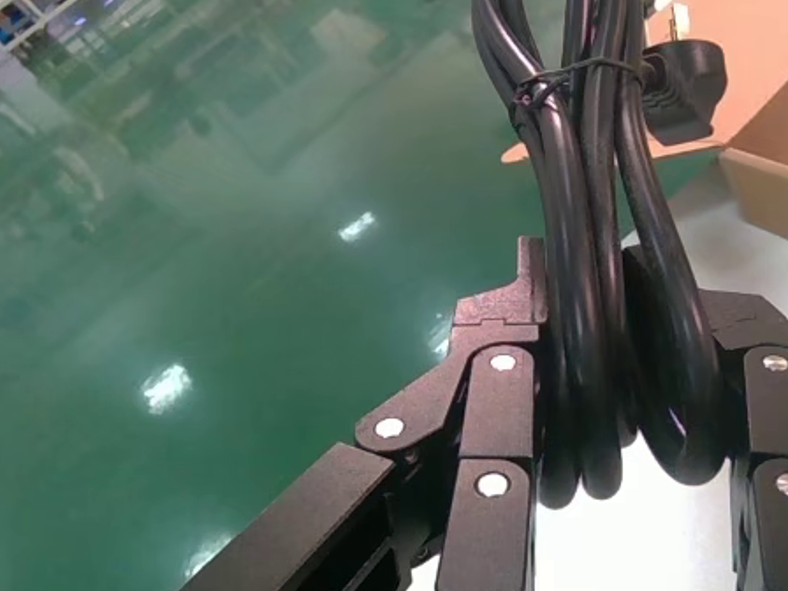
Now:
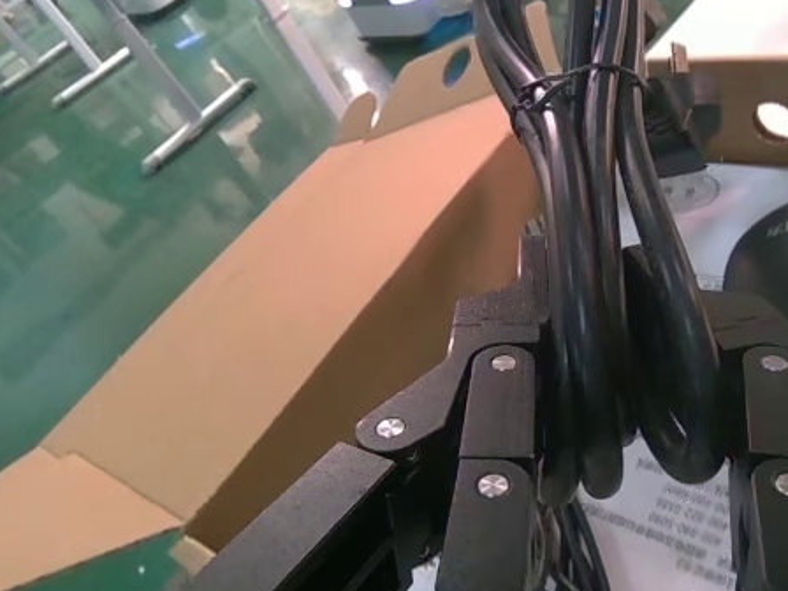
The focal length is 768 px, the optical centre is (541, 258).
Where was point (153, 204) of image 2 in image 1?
[428, 27]
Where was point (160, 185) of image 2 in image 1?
[438, 9]
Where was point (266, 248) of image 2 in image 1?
[695, 19]
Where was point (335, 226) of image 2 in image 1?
[765, 0]
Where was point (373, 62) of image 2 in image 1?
out of view
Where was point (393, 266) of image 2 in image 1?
out of view
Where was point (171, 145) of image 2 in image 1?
out of view
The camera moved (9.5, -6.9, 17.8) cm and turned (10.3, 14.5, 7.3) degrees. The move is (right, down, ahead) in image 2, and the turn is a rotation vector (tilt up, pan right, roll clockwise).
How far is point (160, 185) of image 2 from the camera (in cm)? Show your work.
In image 1: (438, 9)
Lens distortion: small
Without the rotation = (438, 9) rotated by (-10.3, -14.5, -7.3) degrees = (213, 171)
Parallax in x = 213 - 160 = 53 px
Pixels from centre = 213 - 541 = -328 px
Depth = (focal length · move right - pixels from centre · move ahead) / parallax = (768 · 9.5 - (-328) · 17.8) / 53 = (7296 - (-5838.4)) / 53 = 13134.4 / 53 = 247.8 cm
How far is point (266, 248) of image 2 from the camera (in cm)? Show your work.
In image 1: (695, 19)
Lens distortion: small
Without the rotation = (695, 19) rotated by (-10.3, -14.5, -7.3) degrees = (475, 162)
Parallax in x = 475 - 266 = 209 px
Pixels from centre = 475 - 541 = -66 px
Depth = (focal length · move right - pixels from centre · move ahead) / parallax = (768 · 9.5 - (-66) · 17.8) / 209 = (7296 - (-1174.8)) / 209 = 8470.8 / 209 = 40.5 cm
